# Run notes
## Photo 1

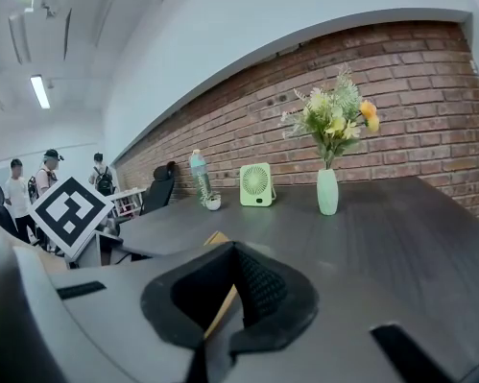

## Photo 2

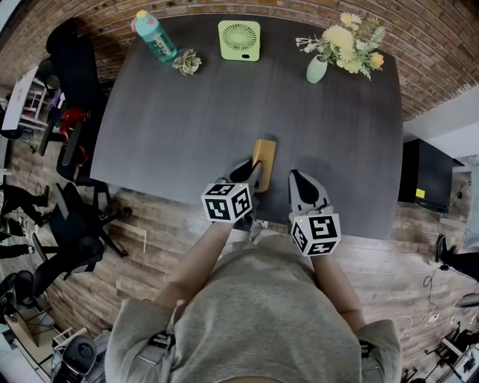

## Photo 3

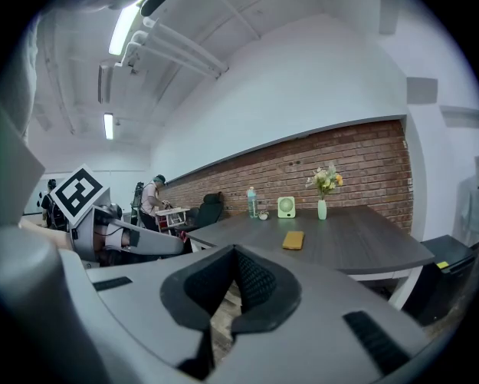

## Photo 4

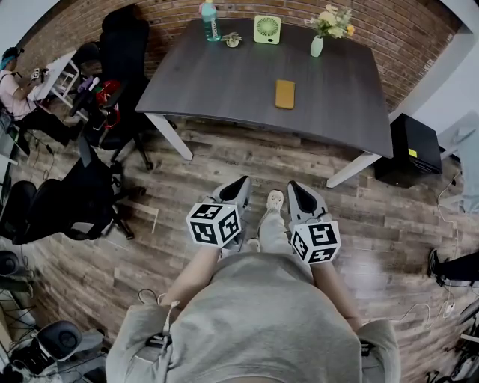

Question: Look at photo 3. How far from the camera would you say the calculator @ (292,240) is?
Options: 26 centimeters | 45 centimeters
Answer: 45 centimeters

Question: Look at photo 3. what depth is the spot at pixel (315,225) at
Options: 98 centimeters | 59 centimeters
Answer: 59 centimeters

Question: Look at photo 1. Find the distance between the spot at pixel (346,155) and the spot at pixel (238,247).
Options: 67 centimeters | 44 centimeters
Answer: 67 centimeters

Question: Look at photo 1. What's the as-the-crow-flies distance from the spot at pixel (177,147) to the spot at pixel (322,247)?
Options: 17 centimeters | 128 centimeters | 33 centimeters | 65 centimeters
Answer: 128 centimeters

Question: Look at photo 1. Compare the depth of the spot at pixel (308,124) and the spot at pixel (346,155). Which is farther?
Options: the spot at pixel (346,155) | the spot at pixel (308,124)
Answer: the spot at pixel (346,155)

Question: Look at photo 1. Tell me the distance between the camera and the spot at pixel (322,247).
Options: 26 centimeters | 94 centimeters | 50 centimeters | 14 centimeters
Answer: 26 centimeters

